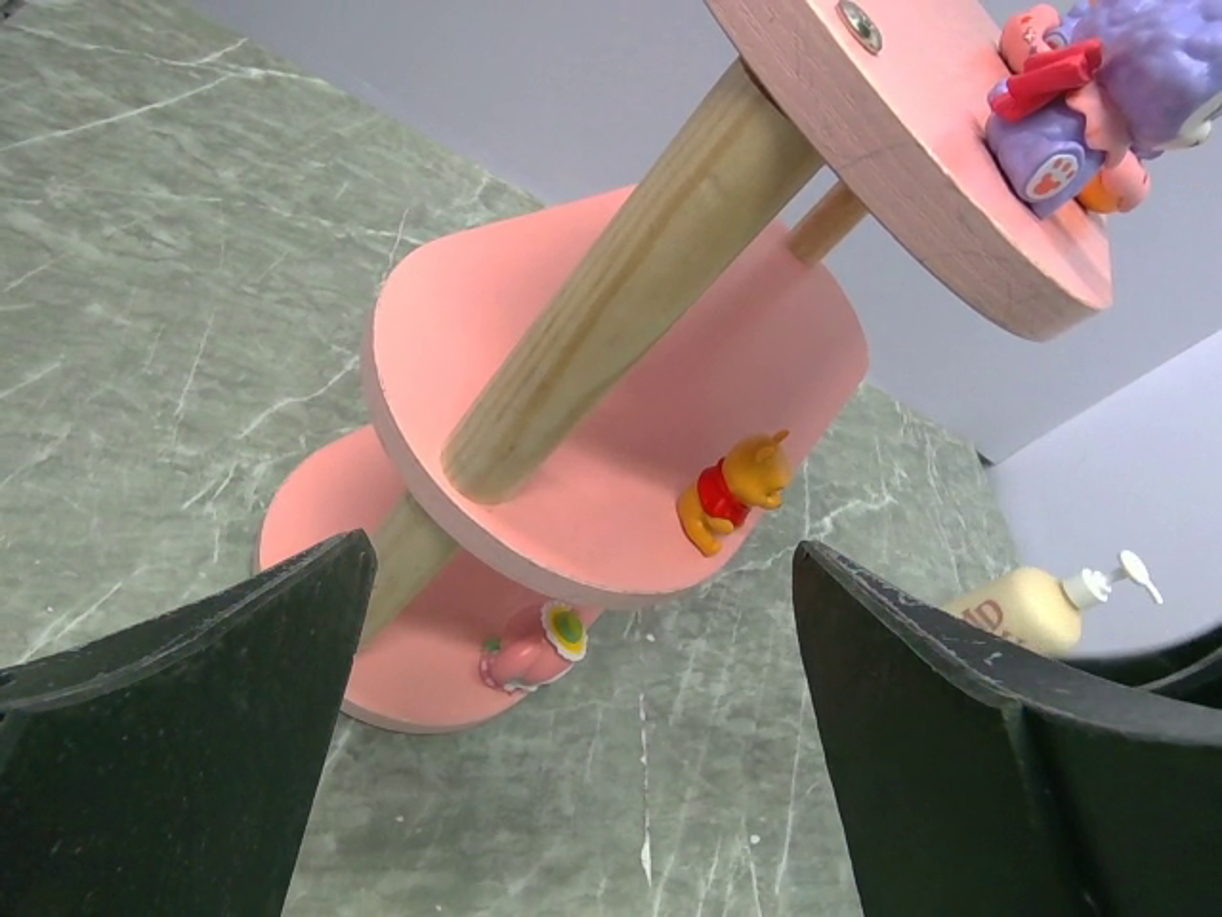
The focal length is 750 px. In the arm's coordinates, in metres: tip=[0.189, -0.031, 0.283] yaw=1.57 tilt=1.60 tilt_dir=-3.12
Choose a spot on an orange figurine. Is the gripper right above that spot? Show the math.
Orange figurine: at (736, 491)
Where the gripper would land: (239, 849)
Gap right in the image: about 0.096 m
Gap up in the image: about 0.092 m
Image right, in the arm's axes = (cos(yaw), sin(yaw)) = (cos(1.57), sin(1.57)) = (0.001, 1.000)
Image up, in the arm's axes = (-sin(yaw), cos(yaw)) = (-1.000, 0.001)
Move = gap right * image right + gap up * image up = 0.096 * (0.001, 1.000) + 0.092 * (-1.000, 0.001) = (-0.092, 0.096) m
New position = tip + move = (0.189, -0.031) + (-0.092, 0.096) = (0.097, 0.065) m
Distance to move = sqrt((-0.092)^2 + 0.096^2) = 0.133 m
Lined up (within 0.02 m)? 0.133 >= 0.02, so no
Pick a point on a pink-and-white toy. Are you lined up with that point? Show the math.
Pink-and-white toy: at (537, 650)
Where the gripper would land: (239, 849)
Gap right in the image: about 0.093 m
Gap up in the image: about 0.087 m
Image right, in the arm's axes = (cos(yaw), sin(yaw)) = (cos(1.57), sin(1.57)) = (0.001, 1.000)
Image up, in the arm's axes = (-sin(yaw), cos(yaw)) = (-1.000, 0.001)
Move = gap right * image right + gap up * image up = 0.093 * (0.001, 1.000) + 0.087 * (-1.000, 0.001) = (-0.087, 0.093) m
New position = tip + move = (0.189, -0.031) + (-0.087, 0.093) = (0.102, 0.062) m
Distance to move = sqrt((-0.087)^2 + 0.093^2) = 0.127 m
Lined up (within 0.02 m)? 0.127 >= 0.02, so no
